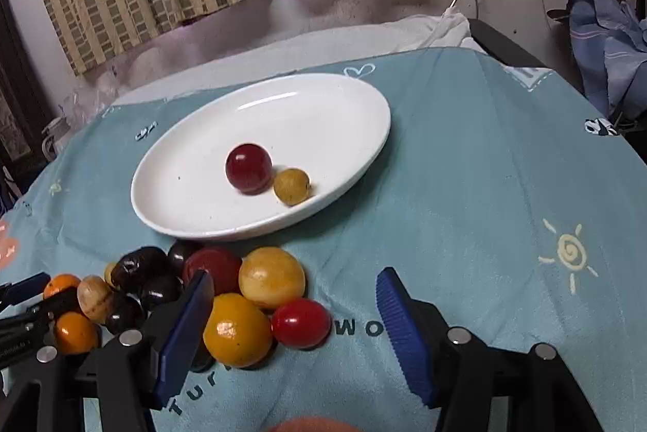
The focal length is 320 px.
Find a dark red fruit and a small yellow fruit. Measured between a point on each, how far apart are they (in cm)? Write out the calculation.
Dark red fruit: pixel (248, 168), depth ≈ 25.0 cm
Small yellow fruit: pixel (292, 186), depth ≈ 22.7 cm
Gap in the image plane ≈ 3.8 cm
Depth gap = 25.0 - 22.7 = 2.3 cm
Distance = √(gap in the image plane² + depth gap²) = √(3.8² + 2.3²) = 4.4 cm
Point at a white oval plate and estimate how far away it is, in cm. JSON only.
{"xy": [353, 115], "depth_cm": 30.7}
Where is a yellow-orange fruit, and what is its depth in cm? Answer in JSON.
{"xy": [238, 337], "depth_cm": 14.8}
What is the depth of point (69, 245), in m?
0.302
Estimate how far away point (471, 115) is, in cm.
23.9
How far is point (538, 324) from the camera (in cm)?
11.1
